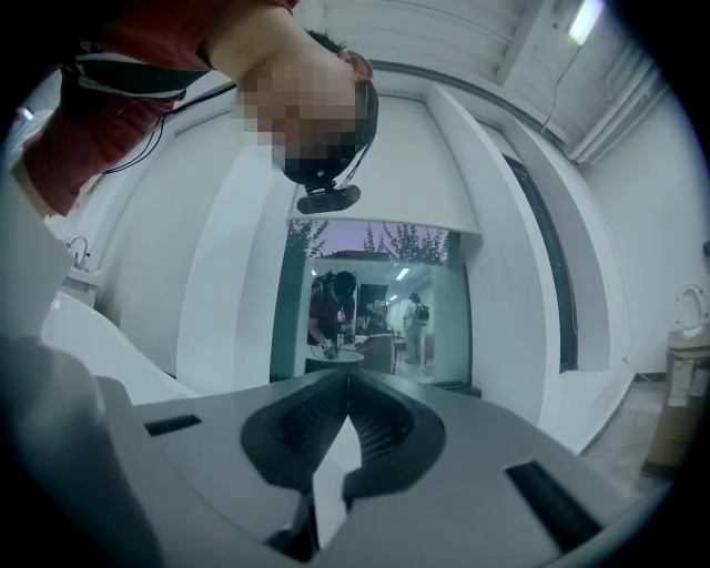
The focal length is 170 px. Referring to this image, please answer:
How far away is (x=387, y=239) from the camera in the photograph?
0.94 metres

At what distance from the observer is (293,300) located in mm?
811

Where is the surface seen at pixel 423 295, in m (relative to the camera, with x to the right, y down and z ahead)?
(0.400, 0.063, 0.924)

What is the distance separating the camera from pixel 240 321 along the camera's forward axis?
0.34m

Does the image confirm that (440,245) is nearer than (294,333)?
No

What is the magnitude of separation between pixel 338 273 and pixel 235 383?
2.338 feet

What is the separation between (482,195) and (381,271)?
628 millimetres

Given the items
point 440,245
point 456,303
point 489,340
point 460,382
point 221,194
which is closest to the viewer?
point 221,194

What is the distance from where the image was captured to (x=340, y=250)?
0.91 m

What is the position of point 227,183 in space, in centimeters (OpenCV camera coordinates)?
(-42.3, -34.0, 43.1)

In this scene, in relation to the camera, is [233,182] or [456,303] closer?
[233,182]

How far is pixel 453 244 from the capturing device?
81.7 centimetres

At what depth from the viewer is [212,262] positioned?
363mm

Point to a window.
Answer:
[365,321]

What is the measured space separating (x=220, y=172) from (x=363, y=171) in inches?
21.96

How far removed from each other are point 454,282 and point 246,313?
2.985ft

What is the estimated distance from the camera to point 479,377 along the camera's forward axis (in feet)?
1.79

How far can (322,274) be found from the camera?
3.011ft
